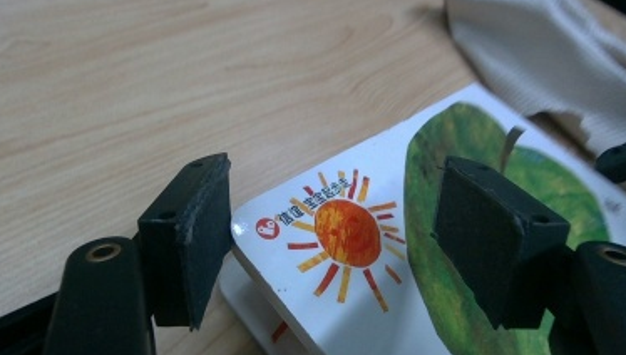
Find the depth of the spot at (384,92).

Along the camera's viewing axis, the spot at (384,92) is 21.2 cm out.

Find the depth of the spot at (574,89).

Along the camera's viewing axis, the spot at (574,89) is 23.1 cm out.

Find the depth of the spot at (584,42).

Along the camera's viewing axis, the spot at (584,42) is 22.1 cm out.

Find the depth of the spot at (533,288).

Along the camera's viewing axis, the spot at (533,288) is 7.1 cm out.

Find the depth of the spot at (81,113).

Along the camera's viewing axis, the spot at (81,113) is 15.5 cm out.

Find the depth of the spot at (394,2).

Along the camera's viewing axis, the spot at (394,2) is 28.0 cm out.

